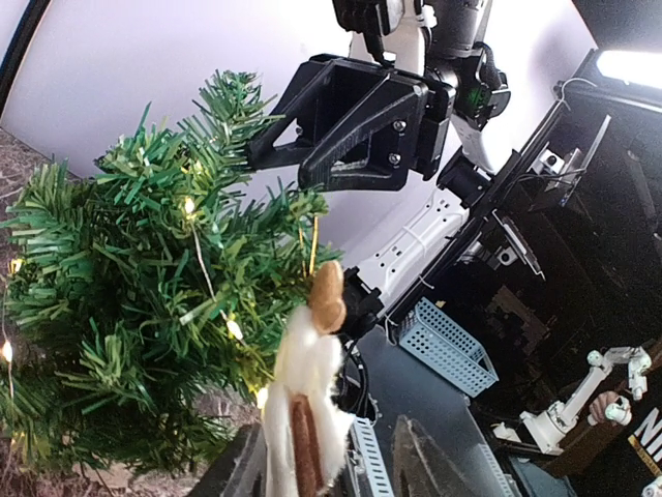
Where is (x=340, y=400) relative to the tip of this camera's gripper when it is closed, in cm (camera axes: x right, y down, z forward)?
(2.6, 17.3, 41.2)

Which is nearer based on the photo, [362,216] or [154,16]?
[154,16]

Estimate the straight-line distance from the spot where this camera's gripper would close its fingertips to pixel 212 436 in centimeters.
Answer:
5.9

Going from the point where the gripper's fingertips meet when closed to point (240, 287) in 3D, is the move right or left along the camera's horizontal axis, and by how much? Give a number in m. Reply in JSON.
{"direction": "left", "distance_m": 0.030}

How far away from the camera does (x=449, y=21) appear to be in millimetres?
205

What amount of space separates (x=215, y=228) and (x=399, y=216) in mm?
658

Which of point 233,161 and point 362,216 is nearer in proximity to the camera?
point 233,161

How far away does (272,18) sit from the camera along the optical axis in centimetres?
52.4

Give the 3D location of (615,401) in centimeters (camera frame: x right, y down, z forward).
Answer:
(72.5, 37.2, 61.0)

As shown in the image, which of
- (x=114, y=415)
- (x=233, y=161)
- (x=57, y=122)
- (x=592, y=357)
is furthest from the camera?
(x=592, y=357)

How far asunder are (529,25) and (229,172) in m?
0.78

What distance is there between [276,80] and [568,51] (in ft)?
2.24

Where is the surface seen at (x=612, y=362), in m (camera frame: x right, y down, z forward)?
(0.816, 0.317, 0.729)

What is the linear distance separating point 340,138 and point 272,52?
49.6 centimetres

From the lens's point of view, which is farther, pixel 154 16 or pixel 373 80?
pixel 154 16

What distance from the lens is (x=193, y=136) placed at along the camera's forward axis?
162 mm

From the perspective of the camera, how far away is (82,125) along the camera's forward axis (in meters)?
0.54

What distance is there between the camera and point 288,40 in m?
0.55

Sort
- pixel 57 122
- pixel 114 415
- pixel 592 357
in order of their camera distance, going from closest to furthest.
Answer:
pixel 114 415 < pixel 57 122 < pixel 592 357

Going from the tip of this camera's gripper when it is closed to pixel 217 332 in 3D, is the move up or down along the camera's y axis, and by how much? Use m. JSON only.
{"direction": "up", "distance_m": 0.025}

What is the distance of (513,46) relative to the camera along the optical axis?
593mm

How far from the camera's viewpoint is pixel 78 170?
574mm

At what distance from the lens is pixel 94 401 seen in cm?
11.0

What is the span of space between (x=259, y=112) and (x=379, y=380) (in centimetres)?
56.2

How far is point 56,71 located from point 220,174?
627 millimetres

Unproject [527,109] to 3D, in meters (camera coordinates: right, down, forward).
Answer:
(0.458, -0.314, 0.661)

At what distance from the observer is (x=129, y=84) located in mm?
529
